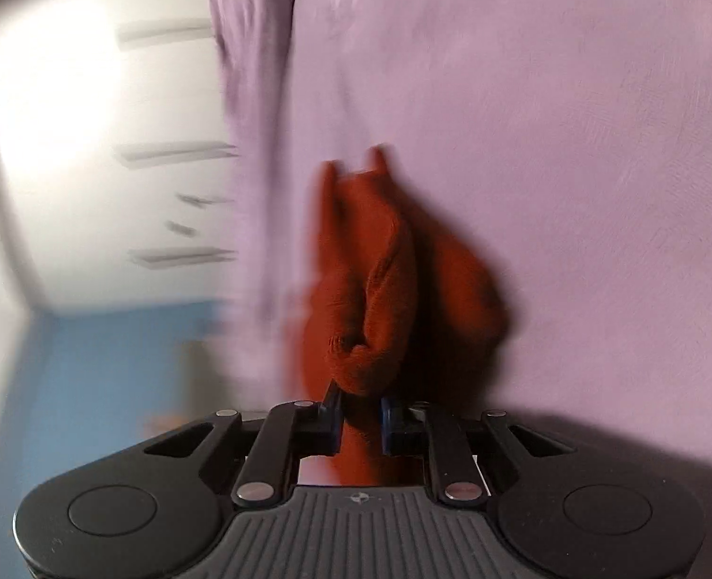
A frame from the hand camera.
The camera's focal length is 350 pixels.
Relative to the camera, the spot at (481, 122) sits at a depth of 4.8 inches.
The estimated depth of the spot at (104, 411) from the camera is 72.1 inches.
The spot at (348, 39) sits 10.5 inches from the camera.
